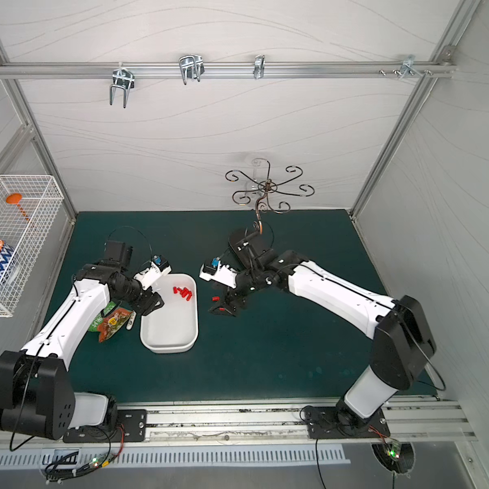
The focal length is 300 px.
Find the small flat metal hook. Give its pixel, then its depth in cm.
(259, 69), 79.5 cm
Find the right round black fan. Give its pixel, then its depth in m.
(398, 457), 0.727 m
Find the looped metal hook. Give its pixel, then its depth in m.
(194, 64), 0.772 m
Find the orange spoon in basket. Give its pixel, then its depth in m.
(15, 198), 0.809 m
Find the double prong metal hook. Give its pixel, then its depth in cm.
(123, 78), 79.8 cm
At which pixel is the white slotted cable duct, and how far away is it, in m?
(328, 454), 0.718 m
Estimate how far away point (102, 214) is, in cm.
127.4
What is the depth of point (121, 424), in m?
0.748
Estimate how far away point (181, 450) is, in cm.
72.4
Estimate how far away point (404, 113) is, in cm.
93.7
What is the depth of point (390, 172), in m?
1.072
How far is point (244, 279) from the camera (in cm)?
74.3
